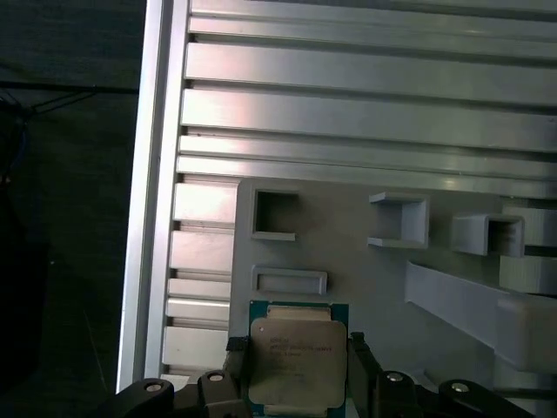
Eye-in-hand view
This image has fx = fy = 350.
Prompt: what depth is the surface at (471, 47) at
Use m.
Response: 0.290 meters

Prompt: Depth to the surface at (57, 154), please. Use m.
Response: 1.150 meters

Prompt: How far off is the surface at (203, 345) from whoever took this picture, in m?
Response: 0.286 meters

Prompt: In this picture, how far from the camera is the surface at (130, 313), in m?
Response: 0.286 meters

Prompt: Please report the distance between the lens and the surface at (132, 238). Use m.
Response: 0.287 meters

